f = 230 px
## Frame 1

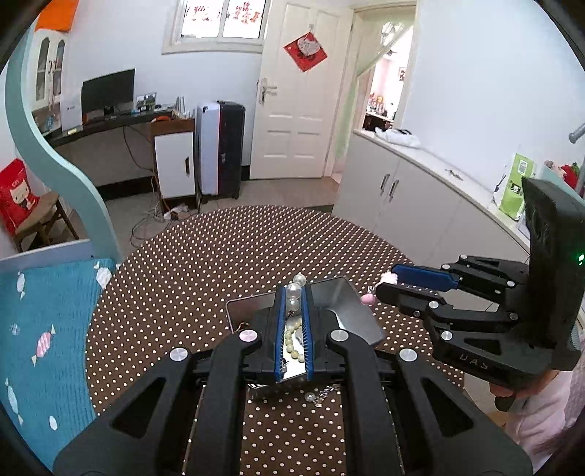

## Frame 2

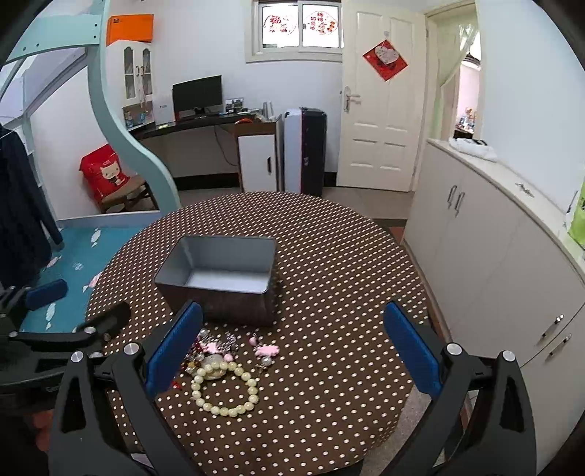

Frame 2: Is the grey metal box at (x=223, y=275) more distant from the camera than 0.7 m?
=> nope
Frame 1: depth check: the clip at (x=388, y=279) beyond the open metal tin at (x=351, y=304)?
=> nope
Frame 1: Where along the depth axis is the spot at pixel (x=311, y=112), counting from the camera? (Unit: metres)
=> Maybe 1.97 m.
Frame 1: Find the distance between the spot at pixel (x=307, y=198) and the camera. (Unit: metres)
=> Roughly 2.09 m from the viewpoint.
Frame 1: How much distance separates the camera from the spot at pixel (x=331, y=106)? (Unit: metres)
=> Roughly 2.00 m from the viewpoint.
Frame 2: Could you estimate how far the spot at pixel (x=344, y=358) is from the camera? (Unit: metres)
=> About 0.23 m.
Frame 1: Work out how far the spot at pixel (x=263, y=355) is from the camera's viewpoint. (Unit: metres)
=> Depth: 0.07 m.
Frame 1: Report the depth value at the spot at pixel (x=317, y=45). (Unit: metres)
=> 1.51 m from the camera.
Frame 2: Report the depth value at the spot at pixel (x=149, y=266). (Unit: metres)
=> Looks like 0.35 m.
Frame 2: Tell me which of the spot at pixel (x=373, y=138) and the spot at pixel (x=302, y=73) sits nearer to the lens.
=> The nearer one is the spot at pixel (x=302, y=73).
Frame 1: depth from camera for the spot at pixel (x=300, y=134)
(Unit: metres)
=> 2.09 m from the camera.
